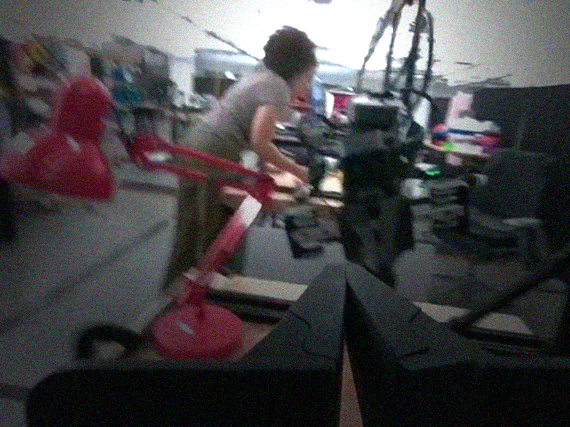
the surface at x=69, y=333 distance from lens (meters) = 2.12
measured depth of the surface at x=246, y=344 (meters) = 0.67
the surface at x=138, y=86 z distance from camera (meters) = 5.52
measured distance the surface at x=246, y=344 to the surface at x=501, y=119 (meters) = 4.15
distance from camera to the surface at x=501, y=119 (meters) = 3.88
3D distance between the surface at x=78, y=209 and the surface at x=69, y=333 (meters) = 2.36
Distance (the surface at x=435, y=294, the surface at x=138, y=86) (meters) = 4.86
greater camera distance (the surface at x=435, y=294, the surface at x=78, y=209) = surface at x=78, y=209
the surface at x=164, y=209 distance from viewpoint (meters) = 4.42
